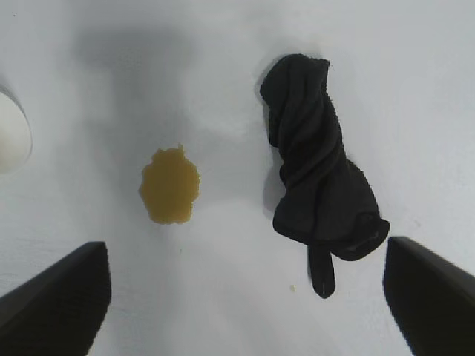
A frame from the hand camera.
1. If a scanner swept across the photo starting from its left edge, which would it reach first, the crumpled black rag or the yellowish-brown stain?
The yellowish-brown stain.
2. Seen from the camera, which direction should I sweep my arm to get from the crumpled black rag over to the yellowish-brown stain: left or right?
Left.
